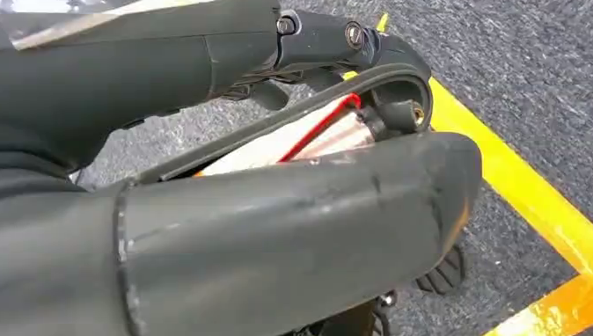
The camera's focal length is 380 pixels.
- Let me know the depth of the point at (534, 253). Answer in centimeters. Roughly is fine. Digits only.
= 53
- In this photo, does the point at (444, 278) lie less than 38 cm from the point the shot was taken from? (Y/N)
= N.
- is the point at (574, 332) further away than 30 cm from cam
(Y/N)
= Y.
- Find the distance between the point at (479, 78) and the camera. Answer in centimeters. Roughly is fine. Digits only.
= 57
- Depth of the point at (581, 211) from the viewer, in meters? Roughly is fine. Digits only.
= 0.49
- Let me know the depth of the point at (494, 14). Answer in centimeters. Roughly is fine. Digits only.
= 56
